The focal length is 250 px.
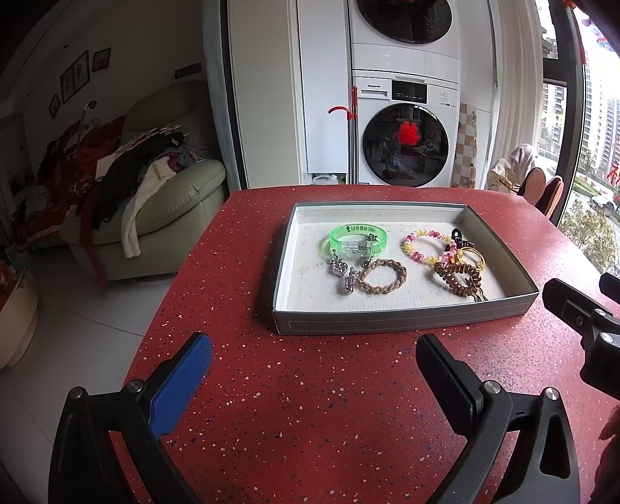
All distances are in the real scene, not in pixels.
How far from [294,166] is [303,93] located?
458 mm

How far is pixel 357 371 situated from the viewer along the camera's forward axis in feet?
0.608

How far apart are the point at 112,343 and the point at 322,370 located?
1.173m

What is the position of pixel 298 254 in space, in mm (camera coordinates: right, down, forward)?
(-15, 3, 316)

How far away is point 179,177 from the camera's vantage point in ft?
2.855

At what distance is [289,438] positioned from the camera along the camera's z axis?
5.58 inches

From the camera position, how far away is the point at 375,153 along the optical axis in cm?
122.5

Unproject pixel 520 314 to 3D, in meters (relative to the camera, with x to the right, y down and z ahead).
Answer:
(0.246, 0.069, 0.201)

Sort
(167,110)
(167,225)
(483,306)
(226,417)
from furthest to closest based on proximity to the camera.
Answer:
1. (167,110)
2. (167,225)
3. (483,306)
4. (226,417)

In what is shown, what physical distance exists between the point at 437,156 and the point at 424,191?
93.1cm

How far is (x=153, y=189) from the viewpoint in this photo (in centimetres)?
84.2

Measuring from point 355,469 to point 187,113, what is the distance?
161.7 centimetres

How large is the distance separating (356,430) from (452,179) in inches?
60.48

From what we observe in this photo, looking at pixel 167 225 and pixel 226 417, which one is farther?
pixel 167 225

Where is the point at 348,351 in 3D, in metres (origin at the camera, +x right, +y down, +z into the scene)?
(0.034, 0.088, 0.202)

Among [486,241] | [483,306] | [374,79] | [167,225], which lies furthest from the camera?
[374,79]

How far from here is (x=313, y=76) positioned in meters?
1.039

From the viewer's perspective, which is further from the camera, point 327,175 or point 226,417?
point 327,175

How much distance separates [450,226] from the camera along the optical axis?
353mm

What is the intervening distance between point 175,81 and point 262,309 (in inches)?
83.98

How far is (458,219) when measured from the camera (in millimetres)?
358

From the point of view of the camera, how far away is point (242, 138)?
989 mm

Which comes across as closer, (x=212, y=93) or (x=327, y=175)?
(x=212, y=93)
